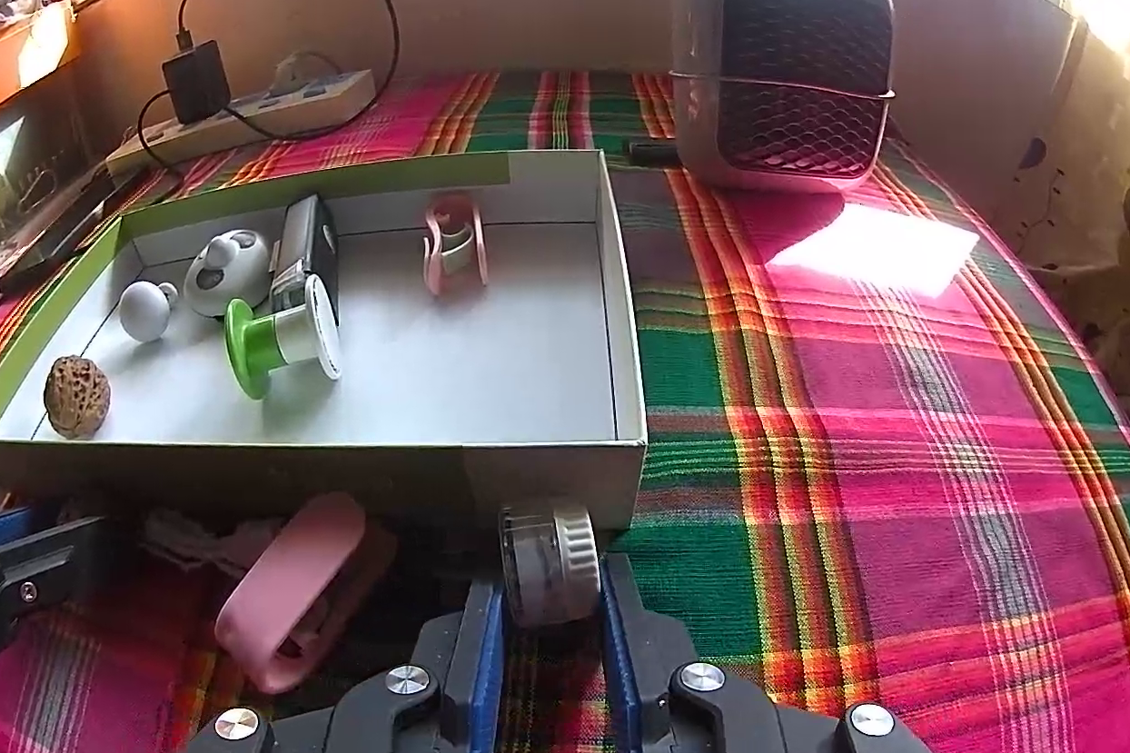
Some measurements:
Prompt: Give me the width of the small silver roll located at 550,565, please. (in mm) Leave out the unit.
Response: 19

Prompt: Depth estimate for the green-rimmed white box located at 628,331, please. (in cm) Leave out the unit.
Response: 13.6

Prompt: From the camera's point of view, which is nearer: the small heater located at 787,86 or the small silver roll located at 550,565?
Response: small silver roll

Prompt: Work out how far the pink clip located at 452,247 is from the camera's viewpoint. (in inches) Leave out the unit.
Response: 7.8

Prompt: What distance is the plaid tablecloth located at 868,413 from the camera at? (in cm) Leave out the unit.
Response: 16.0

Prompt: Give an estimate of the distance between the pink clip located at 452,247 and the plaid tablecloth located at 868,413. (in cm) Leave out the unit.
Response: 15.8

